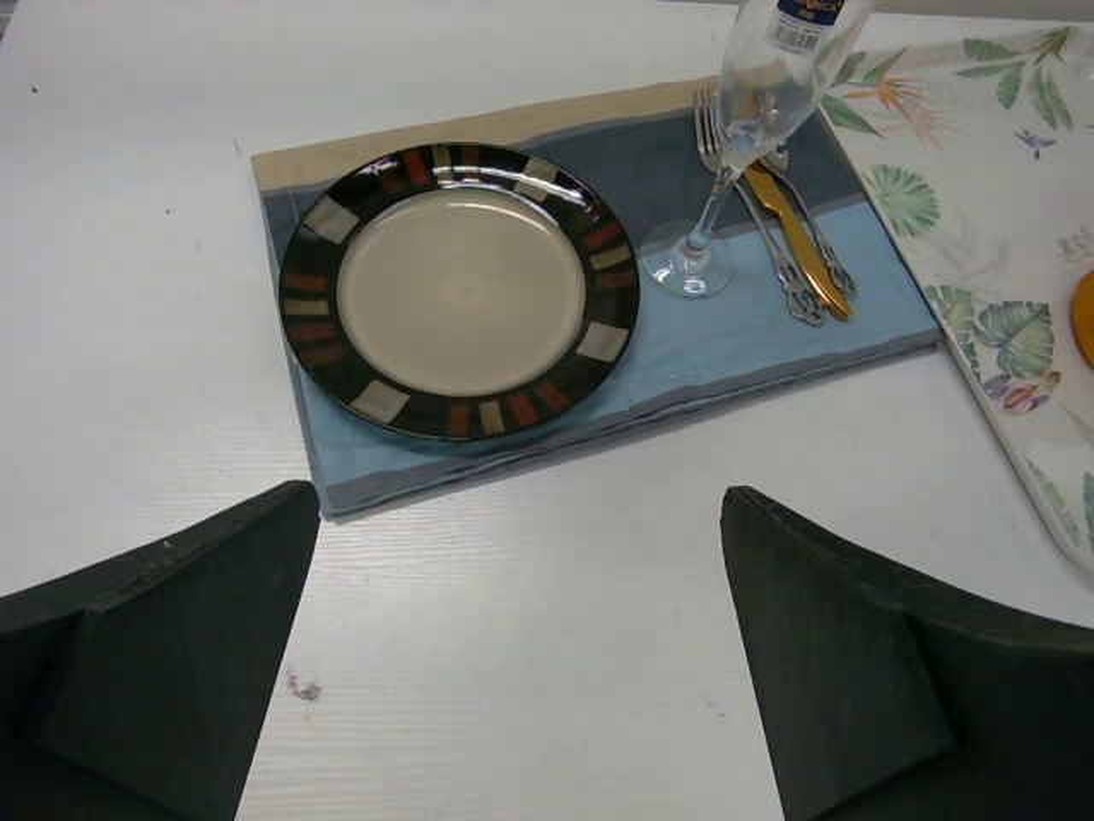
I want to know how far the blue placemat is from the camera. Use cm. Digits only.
42.5
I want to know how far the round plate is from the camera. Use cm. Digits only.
42.2
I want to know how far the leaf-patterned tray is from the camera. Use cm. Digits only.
52.6
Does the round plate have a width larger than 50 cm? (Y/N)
N
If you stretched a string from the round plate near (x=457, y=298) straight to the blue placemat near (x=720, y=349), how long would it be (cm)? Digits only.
17.0
